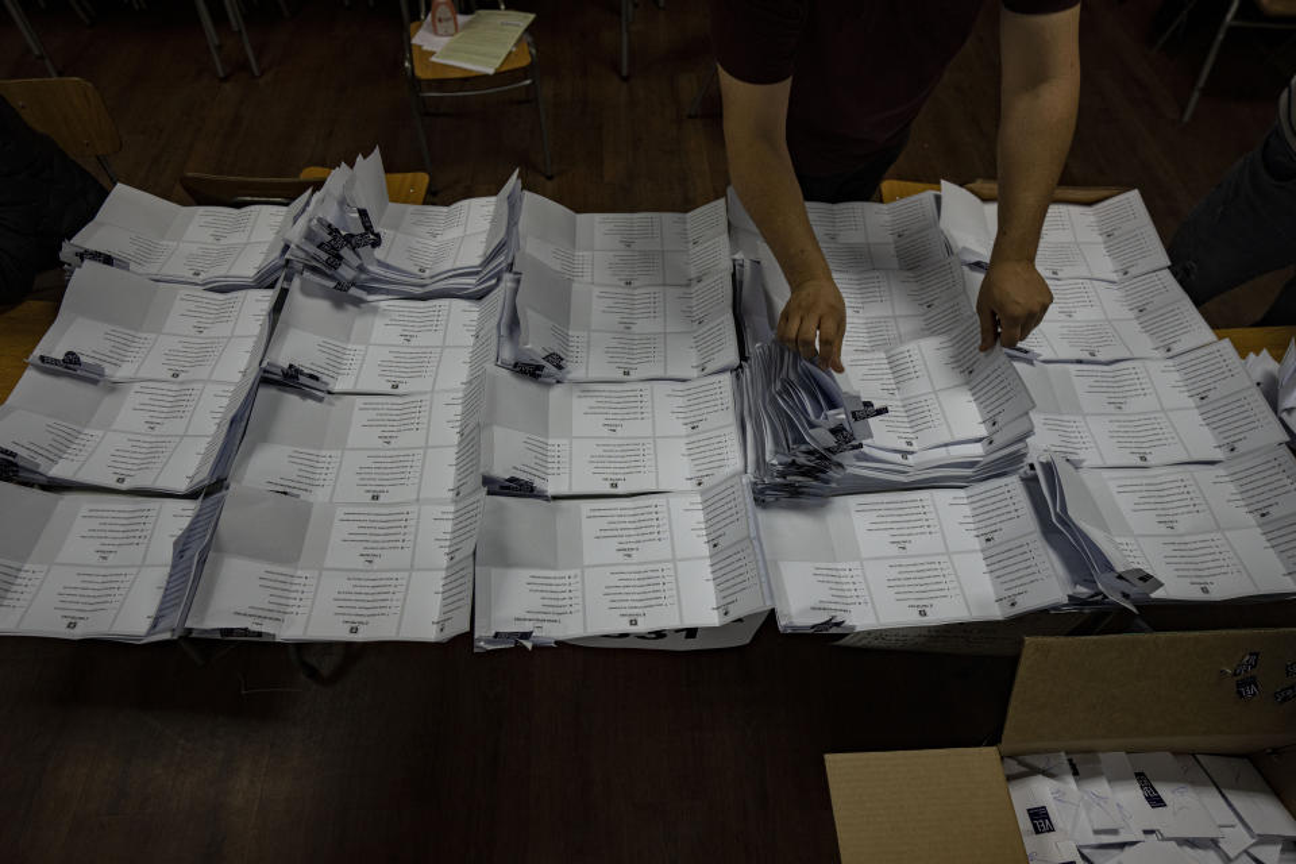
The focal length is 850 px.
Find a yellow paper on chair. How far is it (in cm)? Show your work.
Location: (485, 41)
Opposite edges: (439, 62), (533, 14)
Size in pixels = sqrt((533 - 439)^2 + (62 - 14)^2) = 106 px
Physical size ≈ 24.6 cm
Depth = focal length * physical size / size in pixels = 850 * 24.6 / 106 = 197.3 cm
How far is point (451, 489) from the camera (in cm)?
105.8
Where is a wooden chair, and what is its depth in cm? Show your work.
Location: (288, 189)
Opposite edges: (185, 189), (425, 186)
Size in pixels = sqrt((425 - 185)^2 + (189 - 186)^2) = 240 px
Physical size ≈ 40.2 cm
Depth = focal length * physical size / size in pixels = 850 * 40.2 / 240 = 142.4 cm
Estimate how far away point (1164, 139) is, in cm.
230.3
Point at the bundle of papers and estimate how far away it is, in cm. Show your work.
Location: (911, 559)
Opposite edges: (768, 567), (1065, 551)
Size in pixels = sqrt((1065 - 768)^2 + (567 - 551)^2) = 297 px
Physical size ≈ 34.6 cm
Depth = focal length * physical size / size in pixels = 850 * 34.6 / 297 = 99.0 cm
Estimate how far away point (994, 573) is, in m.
0.976
